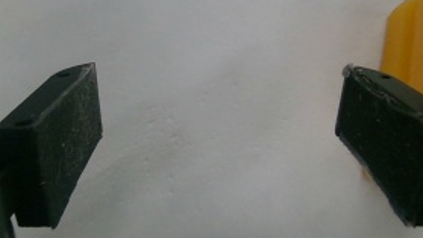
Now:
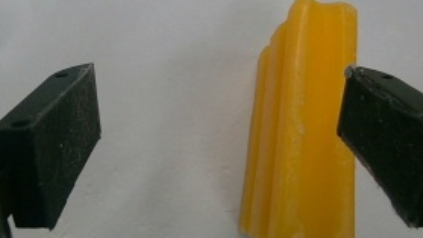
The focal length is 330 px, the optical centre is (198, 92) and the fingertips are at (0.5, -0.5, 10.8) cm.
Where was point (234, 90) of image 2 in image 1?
[361, 39]
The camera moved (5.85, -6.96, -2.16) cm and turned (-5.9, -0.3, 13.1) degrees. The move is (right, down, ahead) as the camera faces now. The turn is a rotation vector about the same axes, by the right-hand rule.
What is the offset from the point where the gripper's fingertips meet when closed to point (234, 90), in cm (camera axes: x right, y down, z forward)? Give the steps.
In image 1: (361, 39)
Lens distortion: small
Without the rotation = (361, 39) rotated by (5.9, 0.3, -13.1) degrees = (347, -34)
Shift in y = -34 - 90 = -124 px
Pixels from centre = -34 - 92 = -126 px
Depth = (focal length × move down - pixels from centre × move ahead) / shift = (330 × (-6.96) - (-126) × (-2.16)) / (-124) = (-2296.8 - 272.16) / (-124) = -2568.96 / (-124) = 20.7 cm
Right of the camera = (x - centre x) × depth / focal length = (234 - 198) × 20.7 / 330 = 2.3 cm
Down from the camera = (y - centre y) × depth / focal length = (90 - 92) × 20.7 / 330 = -0.1 cm
Offset = (right, down, depth) - fingertips = (2.3, -0.1, 20.7) - (0.5, -0.5, 10.8) = (1.8, 0.4, 9.9) cm
Between the fingers? no
